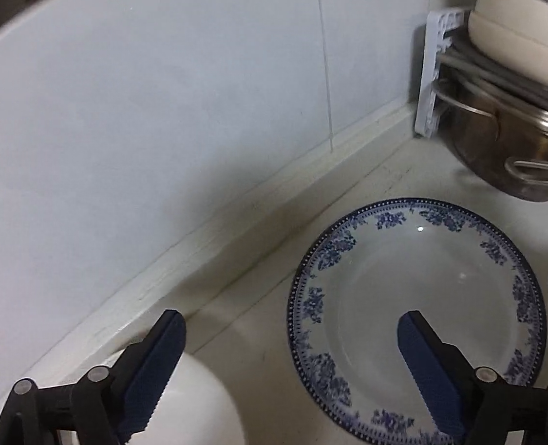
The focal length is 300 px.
Question: Compute the depth of pixel (135, 133) in camera coordinates. Measure in centimetres. Roughly is fine. Return JSON.
Answer: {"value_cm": 15}

Question: Pixel (119, 65) — depth? Measure in centimetres. Roughly is fine. Return JSON.
Answer: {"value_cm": 12}

Question: How much distance separates the camera from pixel (248, 10)? Measure in centimetres. Roughly is fine. Return JSON.
Answer: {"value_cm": 14}

Question: between pixel (193, 0) and pixel (220, 327) which is further from camera
Return JSON.
Answer: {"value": "pixel (220, 327)"}

Question: Is pixel (261, 172) nearer than 10 cm to the camera or not? Return JSON.
Answer: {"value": false}

